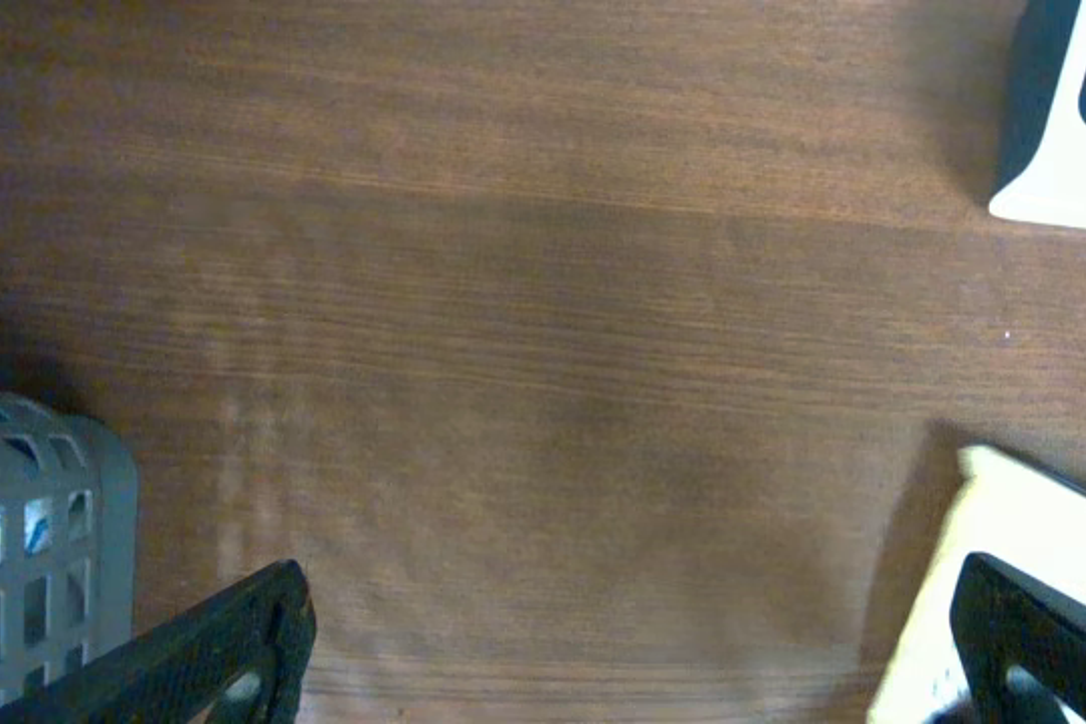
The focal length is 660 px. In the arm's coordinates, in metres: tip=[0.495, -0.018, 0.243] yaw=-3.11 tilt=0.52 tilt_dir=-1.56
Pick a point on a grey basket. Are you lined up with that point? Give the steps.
Grey basket: at (65, 483)
Where the gripper would land: (630, 459)
Offset right in the picture ≈ -0.253 m
Offset up in the picture ≈ -0.009 m
Picture right, in the arm's axes = (cos(yaw), sin(yaw)) = (cos(-3.11), sin(-3.11)) = (-1.000, -0.032)
Picture up, in the arm's axes = (-sin(yaw), cos(yaw)) = (0.032, -1.000)
Move = offset right × picture right + offset up × picture up = -0.253 × (-1.000, -0.032) + (-0.009) × (0.032, -1.000) = (0.253, 0.017) m
Target = tip + move = (0.495, -0.018) + (0.253, 0.017) = (0.748, -0.001) m
Distance to move = √(0.253² + 0.017²) = 0.254 m
Lined up (within 0.02 m)? 0.254 ≥ 0.02, so no
